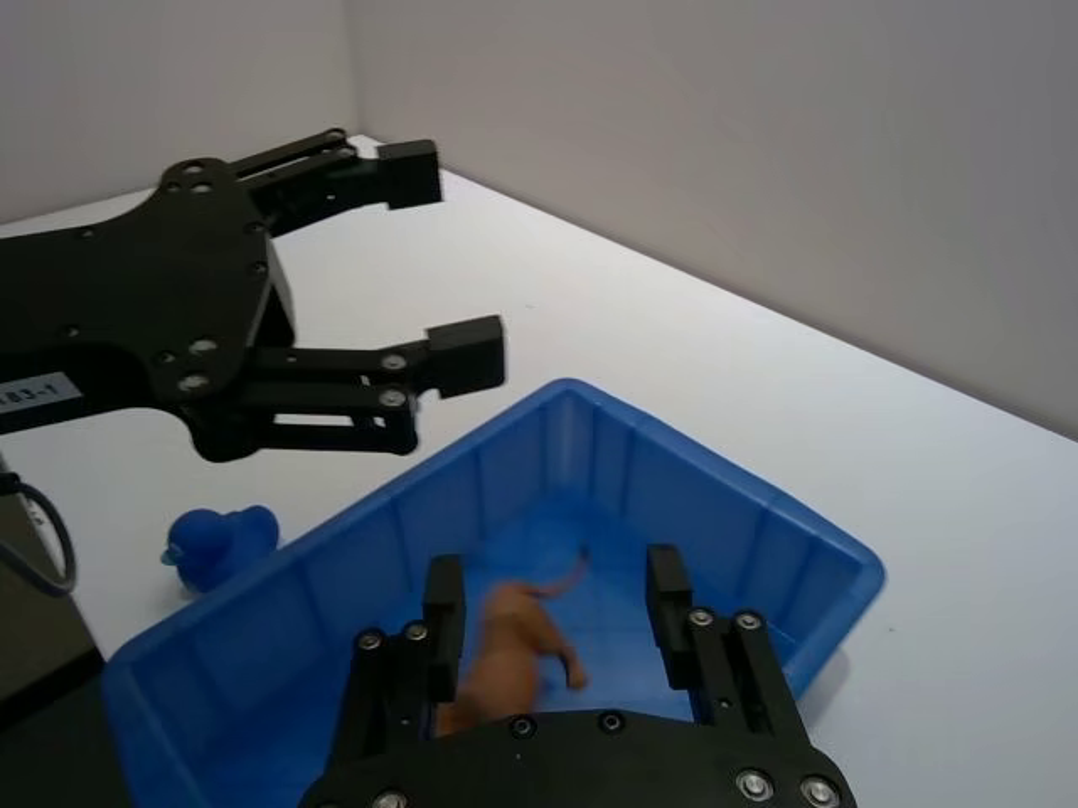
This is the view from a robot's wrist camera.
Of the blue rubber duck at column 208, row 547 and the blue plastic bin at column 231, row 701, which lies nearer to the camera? the blue plastic bin
